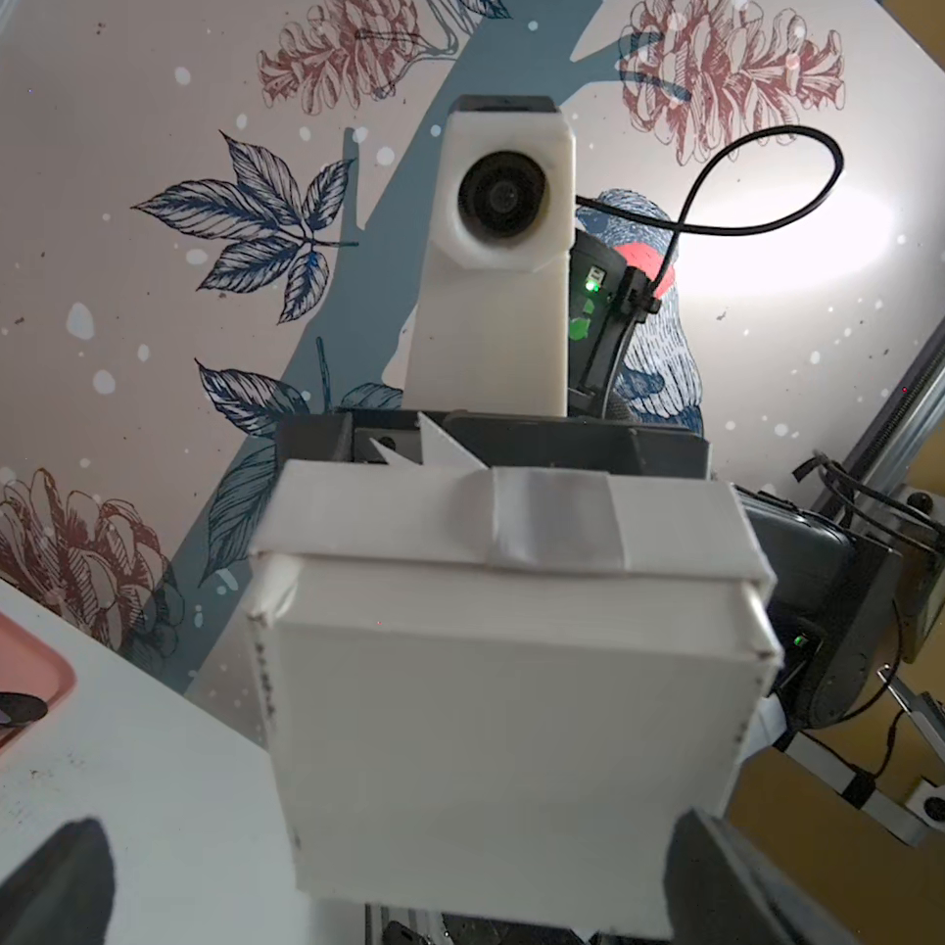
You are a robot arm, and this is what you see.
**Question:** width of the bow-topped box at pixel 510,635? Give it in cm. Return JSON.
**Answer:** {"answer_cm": 6.9}

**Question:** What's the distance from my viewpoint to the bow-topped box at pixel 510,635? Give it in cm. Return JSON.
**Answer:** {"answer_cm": 8.8}

